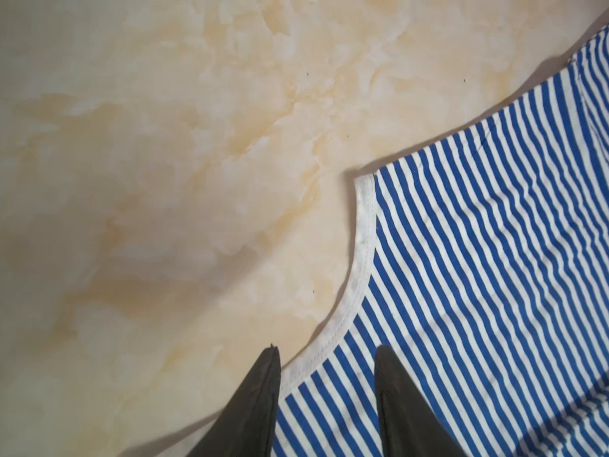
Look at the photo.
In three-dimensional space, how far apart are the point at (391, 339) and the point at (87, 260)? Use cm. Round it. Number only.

18

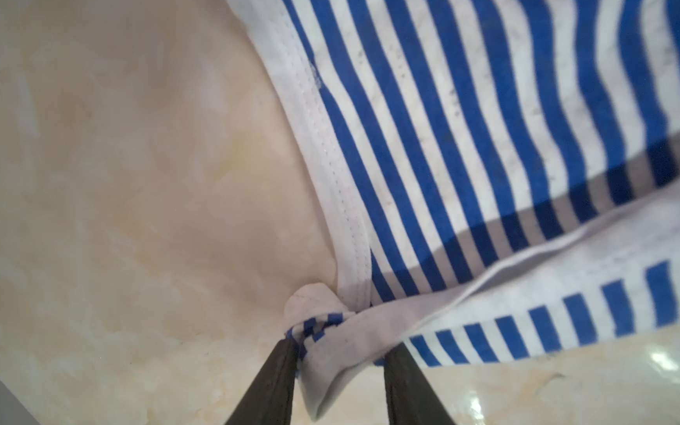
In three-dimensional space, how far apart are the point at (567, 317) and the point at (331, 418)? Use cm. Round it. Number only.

10

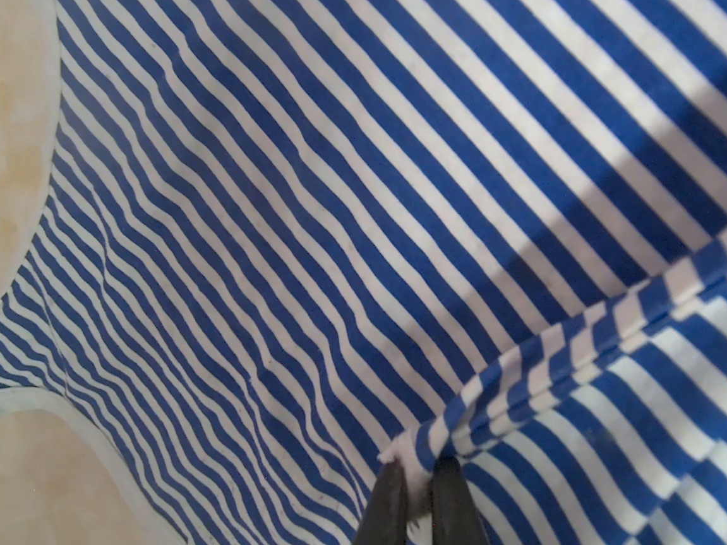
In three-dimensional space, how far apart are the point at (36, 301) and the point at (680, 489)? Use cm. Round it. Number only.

25

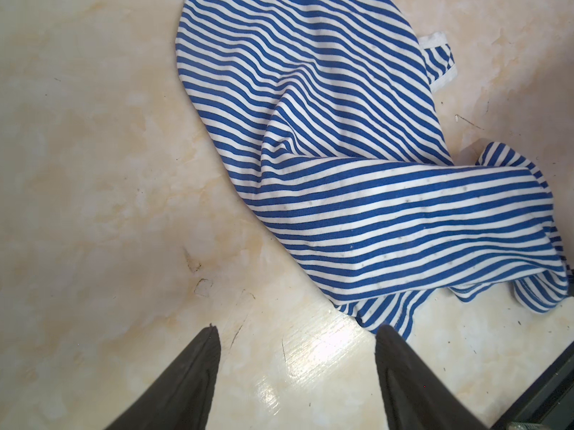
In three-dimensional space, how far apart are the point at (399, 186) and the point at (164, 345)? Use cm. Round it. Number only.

20

